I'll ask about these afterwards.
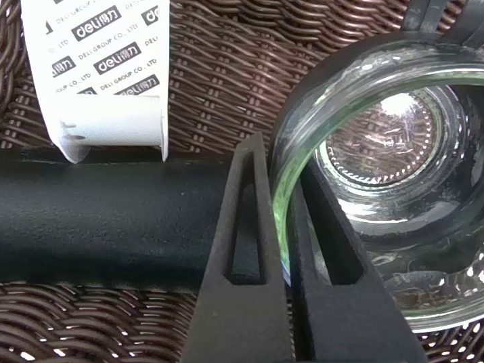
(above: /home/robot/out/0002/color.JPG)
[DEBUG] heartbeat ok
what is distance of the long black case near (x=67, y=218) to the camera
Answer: 14.5 cm
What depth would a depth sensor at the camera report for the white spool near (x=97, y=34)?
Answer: 11.4 cm
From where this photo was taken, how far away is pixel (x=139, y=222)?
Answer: 14.8 cm
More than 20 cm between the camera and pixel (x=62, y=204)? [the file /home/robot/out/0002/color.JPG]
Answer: No
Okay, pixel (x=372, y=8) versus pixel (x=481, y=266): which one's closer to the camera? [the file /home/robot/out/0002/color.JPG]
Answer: Pixel (x=481, y=266)
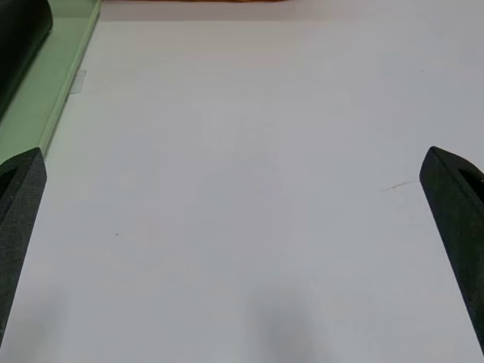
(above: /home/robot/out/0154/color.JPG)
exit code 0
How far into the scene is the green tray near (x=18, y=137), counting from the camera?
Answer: 28.4 cm
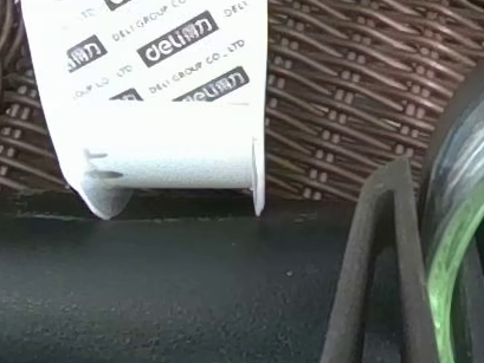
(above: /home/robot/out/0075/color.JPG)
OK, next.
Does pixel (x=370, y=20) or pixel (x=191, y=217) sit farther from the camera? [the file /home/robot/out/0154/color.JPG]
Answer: Pixel (x=370, y=20)
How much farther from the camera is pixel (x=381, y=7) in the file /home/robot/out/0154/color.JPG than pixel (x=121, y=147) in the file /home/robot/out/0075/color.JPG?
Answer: 31.4 cm
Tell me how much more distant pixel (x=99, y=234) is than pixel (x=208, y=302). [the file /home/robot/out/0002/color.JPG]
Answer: 5.6 cm
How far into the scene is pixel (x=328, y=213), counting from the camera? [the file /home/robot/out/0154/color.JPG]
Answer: 25.4 cm
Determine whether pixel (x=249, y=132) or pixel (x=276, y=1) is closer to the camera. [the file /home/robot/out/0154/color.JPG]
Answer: Pixel (x=249, y=132)
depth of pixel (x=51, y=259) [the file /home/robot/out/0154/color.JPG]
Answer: 22.0 cm
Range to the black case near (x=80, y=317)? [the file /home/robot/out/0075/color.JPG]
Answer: 15.2 cm
